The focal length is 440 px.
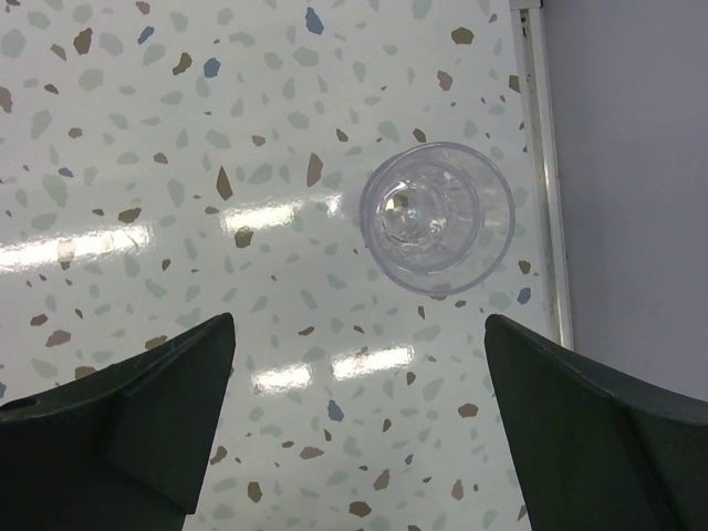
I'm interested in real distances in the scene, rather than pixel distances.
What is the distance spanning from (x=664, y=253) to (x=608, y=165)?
0.287ft

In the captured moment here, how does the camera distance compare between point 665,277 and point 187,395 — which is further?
point 665,277

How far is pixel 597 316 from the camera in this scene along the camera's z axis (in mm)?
407

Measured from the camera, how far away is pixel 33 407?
0.233ft

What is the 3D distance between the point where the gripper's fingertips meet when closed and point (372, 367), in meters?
0.25

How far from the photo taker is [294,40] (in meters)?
0.35

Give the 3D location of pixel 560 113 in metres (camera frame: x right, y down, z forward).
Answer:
(0.187, -0.150, 0.408)

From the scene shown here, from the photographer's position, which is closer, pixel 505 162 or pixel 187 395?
pixel 187 395

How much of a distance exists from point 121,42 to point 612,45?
0.38m

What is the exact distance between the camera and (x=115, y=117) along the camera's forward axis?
0.34 meters

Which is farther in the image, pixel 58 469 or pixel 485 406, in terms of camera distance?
pixel 485 406

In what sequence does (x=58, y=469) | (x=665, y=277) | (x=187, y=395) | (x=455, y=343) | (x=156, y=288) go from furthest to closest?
1. (x=455, y=343)
2. (x=156, y=288)
3. (x=665, y=277)
4. (x=187, y=395)
5. (x=58, y=469)

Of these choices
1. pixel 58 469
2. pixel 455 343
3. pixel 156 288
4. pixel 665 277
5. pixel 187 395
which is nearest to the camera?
pixel 58 469

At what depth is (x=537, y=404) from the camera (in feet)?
0.35

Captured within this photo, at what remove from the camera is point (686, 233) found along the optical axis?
0.980 ft

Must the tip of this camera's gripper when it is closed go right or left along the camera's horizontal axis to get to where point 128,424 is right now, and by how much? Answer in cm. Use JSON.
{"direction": "left", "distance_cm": 4.3}

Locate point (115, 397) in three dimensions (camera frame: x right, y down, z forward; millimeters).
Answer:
(-45, 23, 79)

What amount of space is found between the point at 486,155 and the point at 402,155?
75mm

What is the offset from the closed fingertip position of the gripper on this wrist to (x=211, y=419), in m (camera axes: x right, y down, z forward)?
(-0.043, 0.025, -0.022)

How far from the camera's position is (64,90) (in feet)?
1.09

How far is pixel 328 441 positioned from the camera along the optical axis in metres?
0.39

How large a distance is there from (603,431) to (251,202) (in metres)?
0.32

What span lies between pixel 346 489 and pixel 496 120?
0.36 meters

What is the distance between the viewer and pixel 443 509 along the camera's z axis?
0.41m

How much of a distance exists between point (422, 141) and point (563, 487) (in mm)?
319

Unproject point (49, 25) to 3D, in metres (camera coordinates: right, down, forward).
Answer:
(-0.237, -0.186, 0.325)

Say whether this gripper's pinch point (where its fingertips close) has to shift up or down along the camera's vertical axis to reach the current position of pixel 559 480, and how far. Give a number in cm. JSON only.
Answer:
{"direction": "down", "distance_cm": 2.8}
